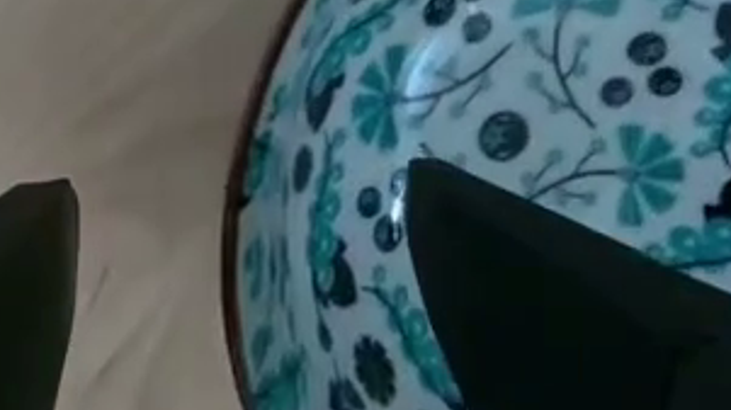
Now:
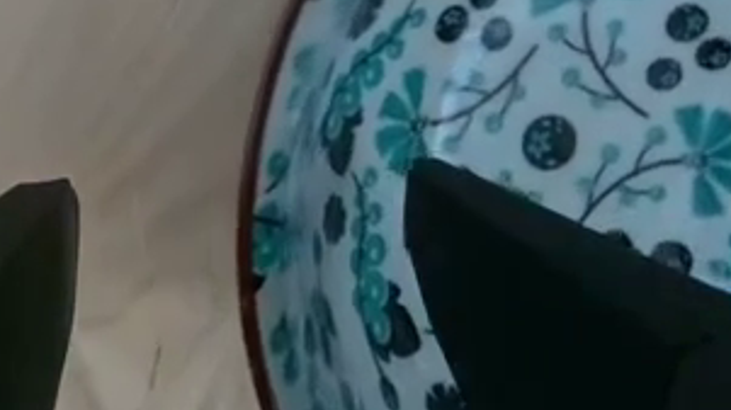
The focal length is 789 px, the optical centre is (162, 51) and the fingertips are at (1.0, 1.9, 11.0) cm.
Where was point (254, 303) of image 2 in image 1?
[237, 221]
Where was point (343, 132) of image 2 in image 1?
[325, 90]
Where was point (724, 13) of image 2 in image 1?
[681, 45]
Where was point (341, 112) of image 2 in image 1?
[326, 72]
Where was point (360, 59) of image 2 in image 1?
[353, 25]
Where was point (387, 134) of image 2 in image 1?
[361, 101]
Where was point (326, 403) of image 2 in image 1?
[277, 325]
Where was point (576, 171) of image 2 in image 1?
[523, 166]
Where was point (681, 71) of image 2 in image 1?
[632, 92]
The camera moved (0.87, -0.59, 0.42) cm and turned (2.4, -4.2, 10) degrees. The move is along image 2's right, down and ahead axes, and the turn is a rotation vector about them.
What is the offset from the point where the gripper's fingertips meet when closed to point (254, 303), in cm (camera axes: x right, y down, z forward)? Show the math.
Match in image 1: (237, 221)
Lens distortion: small
With the camera's turn undone = (237, 221) rotated by (-2.4, 4.2, -10) degrees = (329, 237)
Parallax in x = 329 - 254 = 75 px
Pixels from centre = 329 - 162 = 167 px
Depth = (focal length * move right - pixels from centre * move ahead) / parallax = (789 * 0.87 - 167 * 0.42) / 75 = (686.43 - 70.14) / 75 = 616.29 / 75 = 8.2 cm
Right of the camera = (x - centre x) * depth / focal length = (254 - 162) * 8.2 / 789 = 1.0 cm
Down from the camera = (y - centre y) * depth / focal length = (303 - 51) * 8.2 / 789 = 2.6 cm
Offset = (right, down, depth) - fingertips = (1.0, 2.6, 8.2) - (1.0, 1.9, 11.0) = (0.0, 0.7, -2.8) cm
Between the fingers? maybe
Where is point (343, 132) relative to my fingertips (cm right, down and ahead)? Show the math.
Match in image 1: (325, 90)
Lens distortion: small
With the camera's turn undone = (325, 90) rotated by (-2.4, 4.2, -10) degrees = (394, 89)
Parallax in x = 394 - 343 = 51 px
Pixels from centre = 394 - 162 = 232 px
Depth = (focal length * move right - pixels from centre * move ahead) / parallax = (789 * 0.87 - 232 * 0.42) / 51 = (686.43 - 97.44) / 51 = 588.99 / 51 = 11.5 cm
Right of the camera = (x - centre x) * depth / focal length = (343 - 162) * 11.5 / 789 = 2.6 cm
Down from the camera = (y - centre y) * depth / focal length = (132 - 51) * 11.5 / 789 = 1.2 cm
Offset = (right, down, depth) - fingertips = (2.6, 1.2, 11.5) - (1.0, 1.9, 11.0) = (1.6, -0.7, 0.5) cm
Between the fingers? maybe
